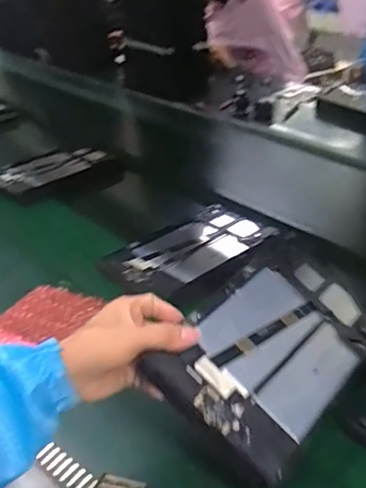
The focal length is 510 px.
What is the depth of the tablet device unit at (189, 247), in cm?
78.2
